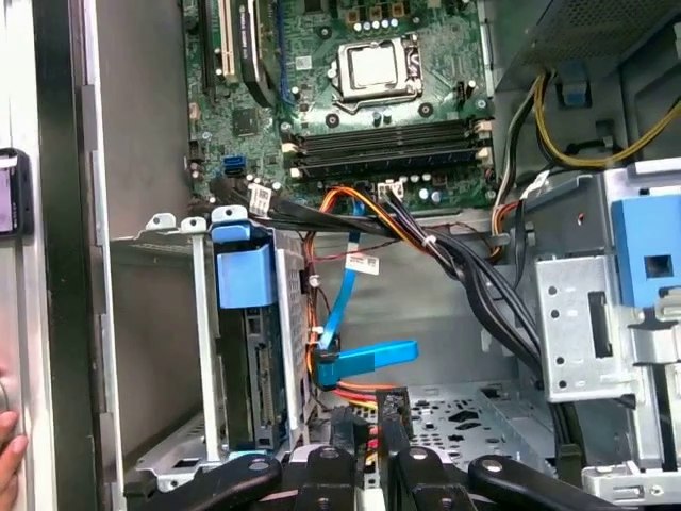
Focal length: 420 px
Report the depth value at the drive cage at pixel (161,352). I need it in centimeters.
27.6
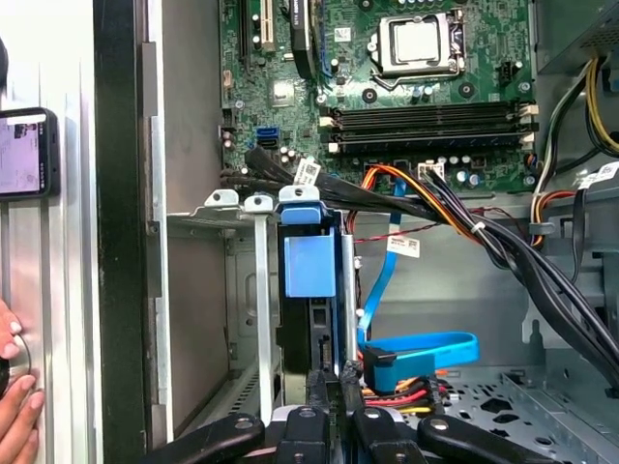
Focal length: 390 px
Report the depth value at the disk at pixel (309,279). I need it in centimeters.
16.3
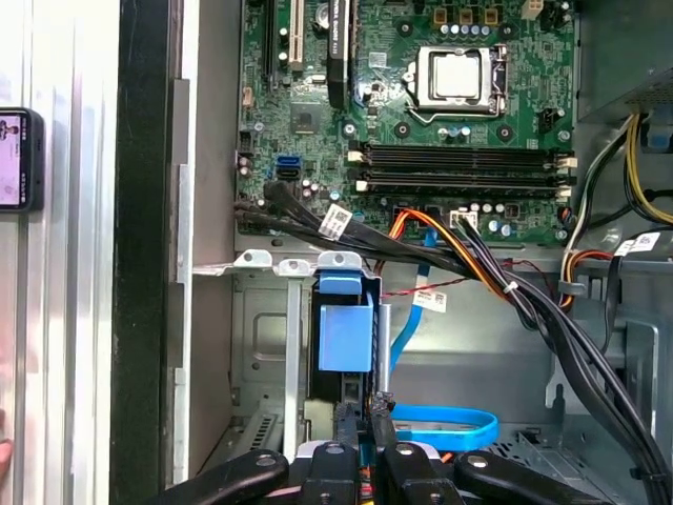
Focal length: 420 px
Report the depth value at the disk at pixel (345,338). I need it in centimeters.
16.5
